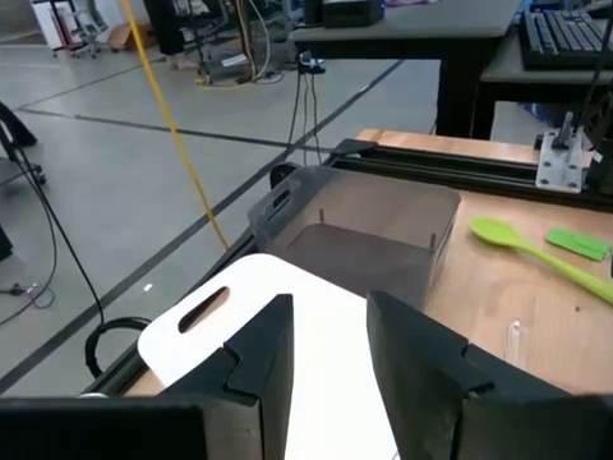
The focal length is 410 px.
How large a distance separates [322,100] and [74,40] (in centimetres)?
426.0

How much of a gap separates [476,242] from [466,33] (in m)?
0.498

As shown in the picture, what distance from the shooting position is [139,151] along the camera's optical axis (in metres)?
2.901

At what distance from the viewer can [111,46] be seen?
5602 mm

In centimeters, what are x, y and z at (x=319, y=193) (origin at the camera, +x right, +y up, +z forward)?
(1.7, 4.6, 52.6)

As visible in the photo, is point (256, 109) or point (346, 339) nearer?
point (346, 339)

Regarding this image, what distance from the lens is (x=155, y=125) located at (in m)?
3.291

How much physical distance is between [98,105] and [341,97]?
2.338 meters

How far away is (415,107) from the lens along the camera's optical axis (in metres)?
3.066

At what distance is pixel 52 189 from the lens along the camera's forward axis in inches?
99.57

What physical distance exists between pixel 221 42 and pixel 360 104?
7.218 ft

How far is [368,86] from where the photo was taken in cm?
357.2

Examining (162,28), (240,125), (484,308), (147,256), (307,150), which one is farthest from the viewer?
(162,28)

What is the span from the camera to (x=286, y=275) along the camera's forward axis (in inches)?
14.22

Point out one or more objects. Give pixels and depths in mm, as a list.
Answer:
- white cutting board (258, 294): 384 mm

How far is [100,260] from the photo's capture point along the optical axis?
1.893 metres

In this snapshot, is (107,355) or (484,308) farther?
(107,355)

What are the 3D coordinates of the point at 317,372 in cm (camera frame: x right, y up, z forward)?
(0.9, -12.2, 35.3)
